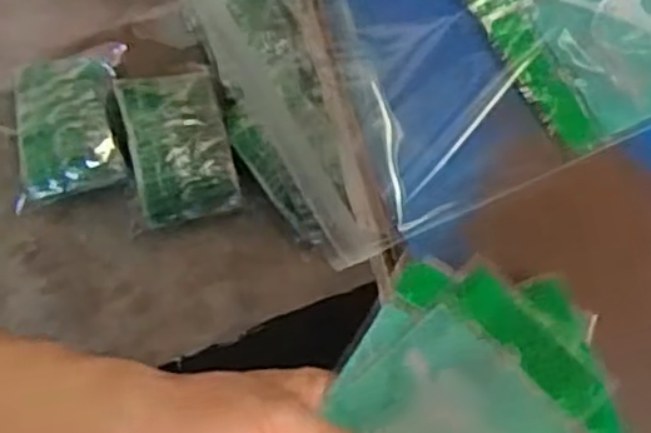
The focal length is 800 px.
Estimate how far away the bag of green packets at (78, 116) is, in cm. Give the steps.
Edges: (70, 54), (70, 199)
Physical span ≈ 24.6 cm
Span in the image = 199 - 54 = 145 px
Distance from the camera = focal length × physical span / span in the image = 800 × 24.6 / 145 = 135.7 cm
